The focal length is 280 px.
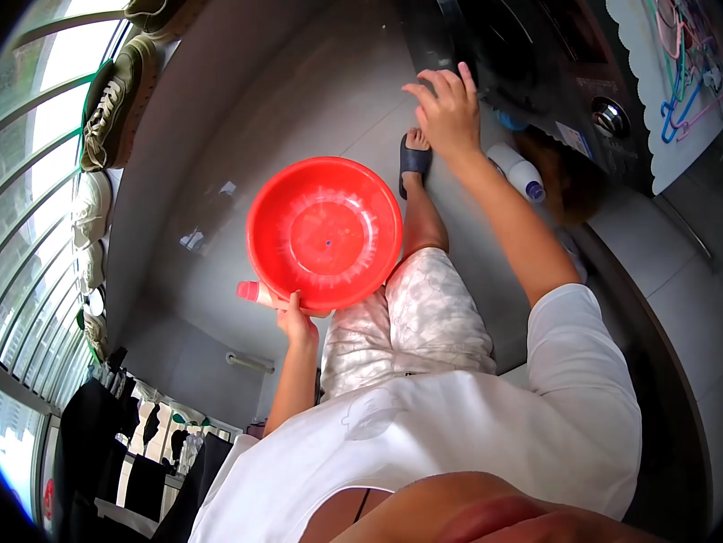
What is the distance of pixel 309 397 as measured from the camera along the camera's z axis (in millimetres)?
499

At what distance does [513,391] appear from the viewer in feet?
0.735

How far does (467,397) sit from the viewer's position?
248 mm

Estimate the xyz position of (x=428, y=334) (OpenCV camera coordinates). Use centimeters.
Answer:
(13.6, 12.8, 54.5)

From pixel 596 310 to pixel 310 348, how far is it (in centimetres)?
49.7

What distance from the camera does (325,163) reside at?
0.652 metres

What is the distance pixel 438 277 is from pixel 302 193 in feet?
1.336

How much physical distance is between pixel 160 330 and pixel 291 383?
2.142 meters

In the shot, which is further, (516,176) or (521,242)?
(516,176)

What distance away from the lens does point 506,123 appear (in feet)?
2.662

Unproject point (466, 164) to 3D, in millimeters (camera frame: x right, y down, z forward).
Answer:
(156, -159, 373)

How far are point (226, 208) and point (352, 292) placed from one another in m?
2.049

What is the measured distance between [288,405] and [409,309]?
33.2 centimetres

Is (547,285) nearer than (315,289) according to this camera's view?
Yes

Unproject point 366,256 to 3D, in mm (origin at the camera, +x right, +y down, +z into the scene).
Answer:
(12, -38, 721)

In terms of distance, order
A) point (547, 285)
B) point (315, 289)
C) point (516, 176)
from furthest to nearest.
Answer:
1. point (516, 176)
2. point (315, 289)
3. point (547, 285)

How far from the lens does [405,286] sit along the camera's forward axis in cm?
66.3

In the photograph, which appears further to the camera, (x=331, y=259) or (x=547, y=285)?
(x=331, y=259)

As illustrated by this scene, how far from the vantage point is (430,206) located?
883 millimetres

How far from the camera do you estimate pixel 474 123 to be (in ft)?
1.149

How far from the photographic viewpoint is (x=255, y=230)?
2.063ft

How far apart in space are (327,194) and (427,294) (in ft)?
1.230

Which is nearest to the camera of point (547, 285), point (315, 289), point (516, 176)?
point (547, 285)
